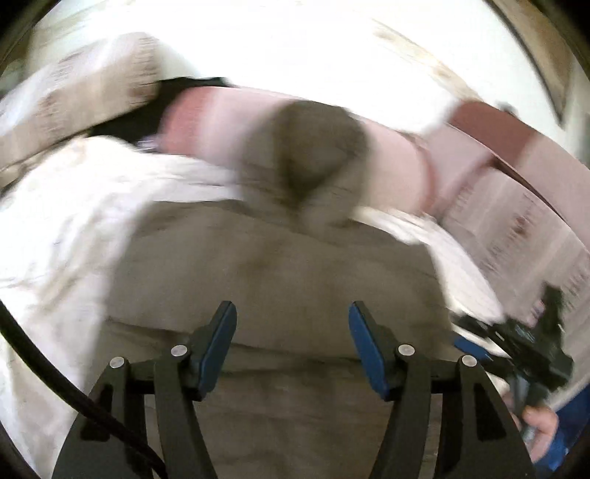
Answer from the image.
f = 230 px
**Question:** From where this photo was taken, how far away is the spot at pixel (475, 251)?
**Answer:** 53.9 cm

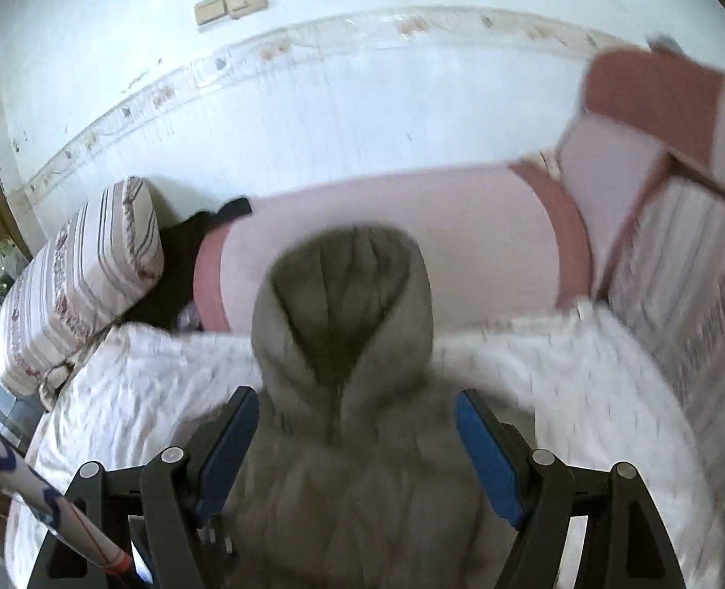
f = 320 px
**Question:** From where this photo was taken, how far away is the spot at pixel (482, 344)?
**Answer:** 51.8 cm

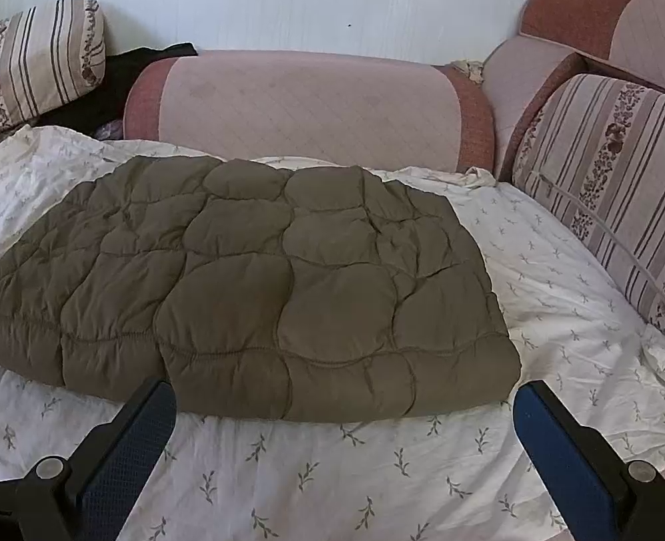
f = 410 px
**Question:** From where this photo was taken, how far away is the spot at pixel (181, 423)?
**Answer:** 31.2 cm

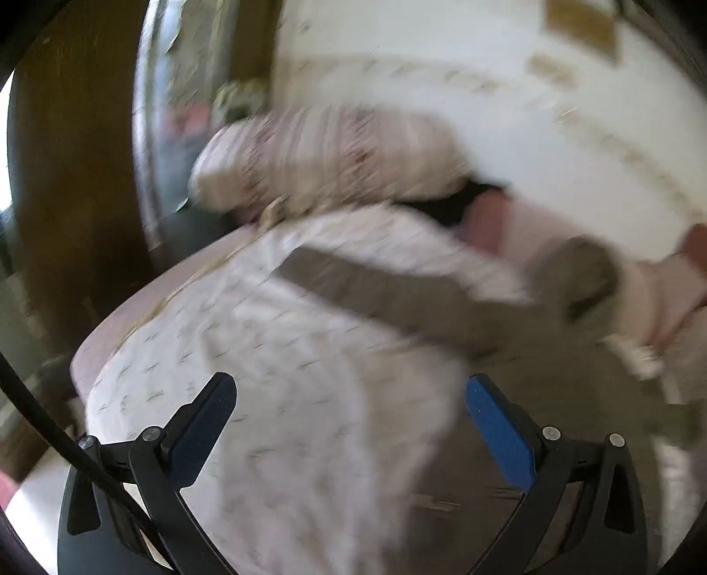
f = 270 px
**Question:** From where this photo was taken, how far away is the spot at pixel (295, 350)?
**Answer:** 36.3 cm

